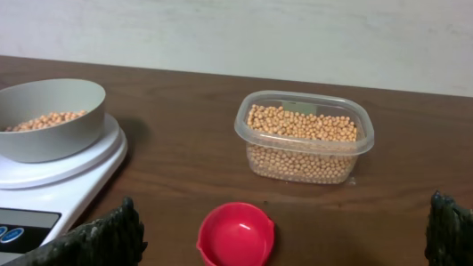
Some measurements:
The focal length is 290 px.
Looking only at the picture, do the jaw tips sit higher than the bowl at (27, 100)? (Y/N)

N.

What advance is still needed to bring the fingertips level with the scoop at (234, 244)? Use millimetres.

120 millimetres.

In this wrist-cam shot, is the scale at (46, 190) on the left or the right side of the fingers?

That's left.

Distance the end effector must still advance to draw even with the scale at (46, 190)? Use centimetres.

About 15.6 centimetres.

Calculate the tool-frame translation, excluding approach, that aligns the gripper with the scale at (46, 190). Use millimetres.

Move 229 millimetres left and 104 millimetres down.

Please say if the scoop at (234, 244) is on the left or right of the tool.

I'm going with left.

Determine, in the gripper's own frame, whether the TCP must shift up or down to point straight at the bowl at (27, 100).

It's down.

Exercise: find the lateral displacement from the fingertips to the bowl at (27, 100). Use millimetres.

291 millimetres left.

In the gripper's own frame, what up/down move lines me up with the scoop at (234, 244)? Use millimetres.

Go 134 millimetres down.

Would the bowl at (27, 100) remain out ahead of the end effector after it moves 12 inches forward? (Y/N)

N

